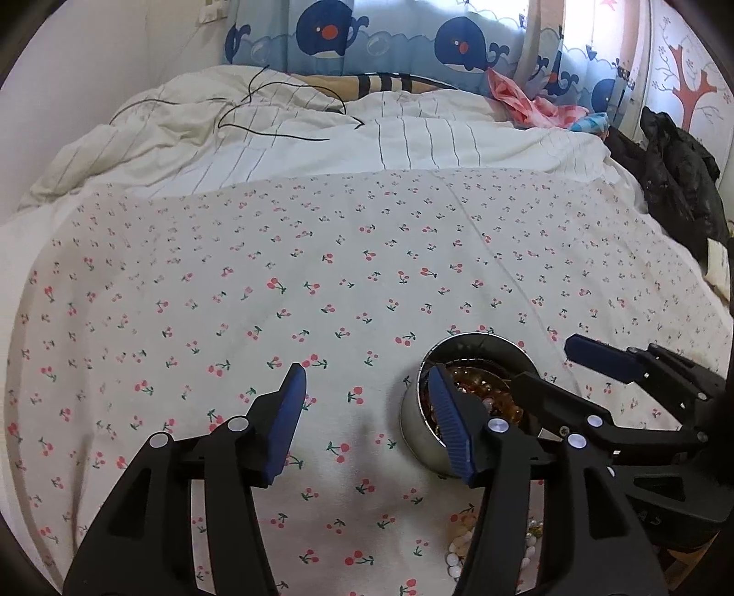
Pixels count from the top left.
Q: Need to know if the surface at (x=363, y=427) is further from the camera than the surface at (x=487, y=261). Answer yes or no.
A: no
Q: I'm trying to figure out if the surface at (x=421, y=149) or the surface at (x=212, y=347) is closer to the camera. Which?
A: the surface at (x=212, y=347)
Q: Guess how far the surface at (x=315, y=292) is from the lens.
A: 26.4 cm
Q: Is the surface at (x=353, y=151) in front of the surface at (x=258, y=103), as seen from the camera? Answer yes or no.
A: yes
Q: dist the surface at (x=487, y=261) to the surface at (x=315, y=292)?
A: 19.7 cm
